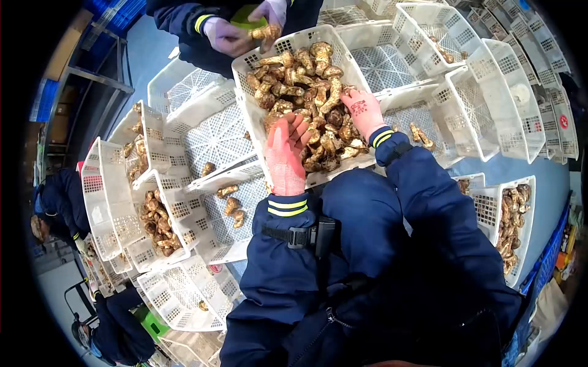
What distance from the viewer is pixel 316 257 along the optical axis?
0.324 m

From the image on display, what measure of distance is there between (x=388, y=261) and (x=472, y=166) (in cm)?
90.6

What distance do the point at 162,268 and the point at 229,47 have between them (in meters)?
0.799

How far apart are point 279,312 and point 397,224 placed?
10.42 inches

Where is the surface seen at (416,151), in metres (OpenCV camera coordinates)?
(0.217, -0.064, 0.328)

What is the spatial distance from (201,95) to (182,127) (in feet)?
0.796

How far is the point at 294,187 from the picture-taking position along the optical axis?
30.6 cm

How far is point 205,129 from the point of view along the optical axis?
809 mm

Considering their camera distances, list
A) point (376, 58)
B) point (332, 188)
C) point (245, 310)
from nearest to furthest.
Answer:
point (245, 310)
point (332, 188)
point (376, 58)

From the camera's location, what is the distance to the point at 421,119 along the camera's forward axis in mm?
761

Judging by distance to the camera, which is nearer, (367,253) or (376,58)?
(367,253)

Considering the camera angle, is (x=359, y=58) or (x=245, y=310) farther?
(x=359, y=58)

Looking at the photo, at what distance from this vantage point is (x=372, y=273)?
1.133ft

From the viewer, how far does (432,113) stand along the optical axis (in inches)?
29.12

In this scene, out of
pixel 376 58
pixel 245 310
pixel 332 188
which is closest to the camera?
pixel 245 310

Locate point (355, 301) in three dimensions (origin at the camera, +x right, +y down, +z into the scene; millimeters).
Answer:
(69, 170, 227)

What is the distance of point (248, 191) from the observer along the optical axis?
83.3 centimetres

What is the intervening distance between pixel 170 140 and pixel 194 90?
0.991ft

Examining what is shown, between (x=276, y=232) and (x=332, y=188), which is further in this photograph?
(x=332, y=188)

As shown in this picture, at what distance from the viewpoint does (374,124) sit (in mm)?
409

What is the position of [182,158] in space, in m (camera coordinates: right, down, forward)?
(-0.662, -0.132, 0.832)

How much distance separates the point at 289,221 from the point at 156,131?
2.514 feet

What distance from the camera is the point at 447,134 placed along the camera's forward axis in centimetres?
74.0
